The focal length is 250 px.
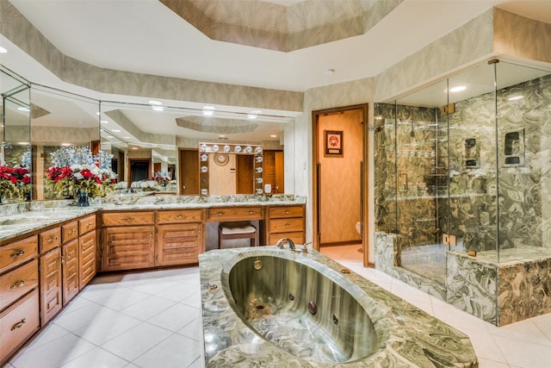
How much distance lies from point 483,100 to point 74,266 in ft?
14.1

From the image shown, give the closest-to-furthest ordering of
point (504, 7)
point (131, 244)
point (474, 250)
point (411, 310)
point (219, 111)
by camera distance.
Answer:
point (411, 310)
point (504, 7)
point (474, 250)
point (131, 244)
point (219, 111)

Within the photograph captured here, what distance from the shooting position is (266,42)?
8.03 ft

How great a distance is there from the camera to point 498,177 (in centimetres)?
250

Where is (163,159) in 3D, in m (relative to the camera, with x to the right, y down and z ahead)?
(-1.57, -0.35, 3.47)

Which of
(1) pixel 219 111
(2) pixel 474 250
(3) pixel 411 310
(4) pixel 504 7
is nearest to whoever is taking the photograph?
(3) pixel 411 310

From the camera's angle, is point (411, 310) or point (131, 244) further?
point (131, 244)

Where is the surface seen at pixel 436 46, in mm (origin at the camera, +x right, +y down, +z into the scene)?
(1517, -1302, 2352)

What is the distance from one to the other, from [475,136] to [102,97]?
453cm

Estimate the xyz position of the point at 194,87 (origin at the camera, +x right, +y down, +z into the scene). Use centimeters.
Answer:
(-106, -125, 323)

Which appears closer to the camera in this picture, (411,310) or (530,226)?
(411,310)

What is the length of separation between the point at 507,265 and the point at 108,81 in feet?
14.0

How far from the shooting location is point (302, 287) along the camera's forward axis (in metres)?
1.93

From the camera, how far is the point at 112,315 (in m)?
2.08

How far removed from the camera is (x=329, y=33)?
2.33m

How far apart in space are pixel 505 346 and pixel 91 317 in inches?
122

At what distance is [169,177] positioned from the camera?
351cm

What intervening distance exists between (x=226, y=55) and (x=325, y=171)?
240 centimetres

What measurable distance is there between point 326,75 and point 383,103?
2.71ft

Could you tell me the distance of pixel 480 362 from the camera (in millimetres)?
1525

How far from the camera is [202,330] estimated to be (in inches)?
40.3

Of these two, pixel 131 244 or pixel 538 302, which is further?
pixel 131 244

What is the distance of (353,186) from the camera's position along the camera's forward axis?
4344 millimetres
